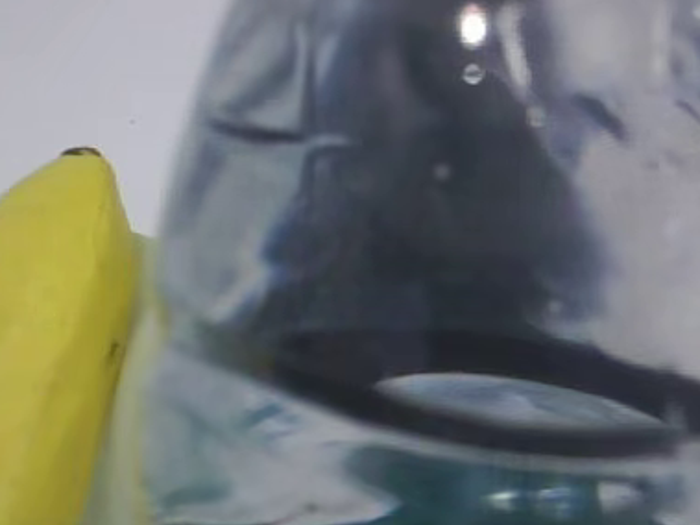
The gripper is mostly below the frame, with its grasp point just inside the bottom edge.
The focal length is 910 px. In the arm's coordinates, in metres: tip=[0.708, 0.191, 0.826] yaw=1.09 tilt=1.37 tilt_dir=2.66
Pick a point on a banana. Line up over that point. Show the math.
Banana: pixel (2, 416)
Spot straight below the gripper: below the picture
Gap right in the picture ≈ -0.089 m
Gap up in the picture ≈ 0.041 m
Picture right, in the arm's axes = (cos(yaw), sin(yaw)) = (cos(1.09), sin(1.09)) = (0.462, 0.887)
Picture up, in the arm's axes = (-sin(yaw), cos(yaw)) = (-0.887, 0.462)
Move = gap right × picture right + gap up × picture up = -0.089 × (0.462, 0.887) + 0.041 × (-0.887, 0.462) = (-0.077, -0.060) m
Goal = tip + move = (0.708, 0.191) + (-0.077, -0.060) = (0.631, 0.131) m
Length of the move = √((-0.077)² + (-0.060)²) = 0.098 m
Lined up to begin with (within 0.02 m)? 0.098 ≥ 0.02, so no
